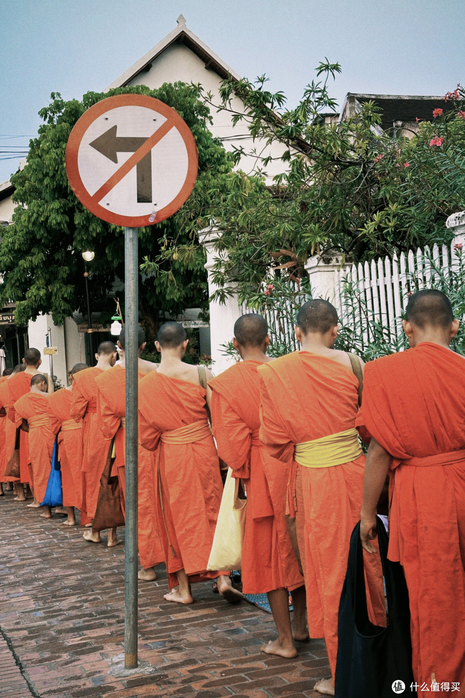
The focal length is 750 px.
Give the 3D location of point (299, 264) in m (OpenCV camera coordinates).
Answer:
(0.75, -0.93, 8.36)

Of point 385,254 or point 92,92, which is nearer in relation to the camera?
point 385,254

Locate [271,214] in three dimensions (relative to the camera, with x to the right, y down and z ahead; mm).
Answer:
(427, -1485, 8282)

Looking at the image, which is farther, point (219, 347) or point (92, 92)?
point (92, 92)

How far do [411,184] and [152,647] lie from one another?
4.72m

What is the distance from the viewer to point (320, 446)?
13.1 ft

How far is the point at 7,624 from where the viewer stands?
215 inches

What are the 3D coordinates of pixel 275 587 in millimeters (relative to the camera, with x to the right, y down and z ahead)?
(254, 1417, 4472)

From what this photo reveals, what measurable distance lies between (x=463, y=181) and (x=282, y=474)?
3101 millimetres

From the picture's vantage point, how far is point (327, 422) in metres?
3.97

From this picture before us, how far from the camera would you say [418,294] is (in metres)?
3.55

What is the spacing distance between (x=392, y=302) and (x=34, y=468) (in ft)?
19.9

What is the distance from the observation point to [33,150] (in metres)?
20.7

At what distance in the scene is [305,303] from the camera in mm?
4285

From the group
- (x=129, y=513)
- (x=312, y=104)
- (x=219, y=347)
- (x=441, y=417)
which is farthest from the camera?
(x=219, y=347)

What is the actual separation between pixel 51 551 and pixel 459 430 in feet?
18.7

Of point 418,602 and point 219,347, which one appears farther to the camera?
point 219,347

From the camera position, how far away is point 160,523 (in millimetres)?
5921

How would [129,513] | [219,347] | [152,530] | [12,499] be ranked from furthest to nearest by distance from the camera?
[12,499] > [219,347] > [152,530] > [129,513]

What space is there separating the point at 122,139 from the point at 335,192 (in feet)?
13.9

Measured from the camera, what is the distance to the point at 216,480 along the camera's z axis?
584 centimetres

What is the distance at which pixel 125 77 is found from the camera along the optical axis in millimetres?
24439

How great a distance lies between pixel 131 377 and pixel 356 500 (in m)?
1.38
